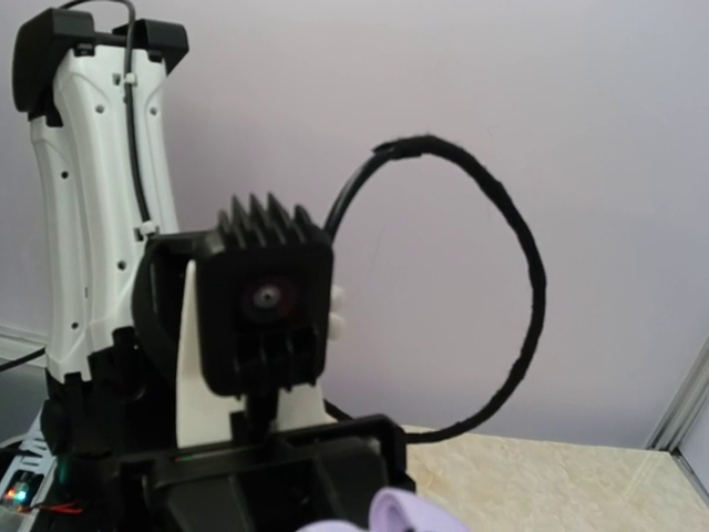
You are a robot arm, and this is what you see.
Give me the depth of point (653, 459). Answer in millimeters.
733 mm

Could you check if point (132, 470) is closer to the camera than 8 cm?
no

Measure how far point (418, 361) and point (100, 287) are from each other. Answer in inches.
19.5 in

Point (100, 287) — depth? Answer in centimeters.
29.3 cm

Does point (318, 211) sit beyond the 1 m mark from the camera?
no

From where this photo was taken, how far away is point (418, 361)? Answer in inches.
28.3 in

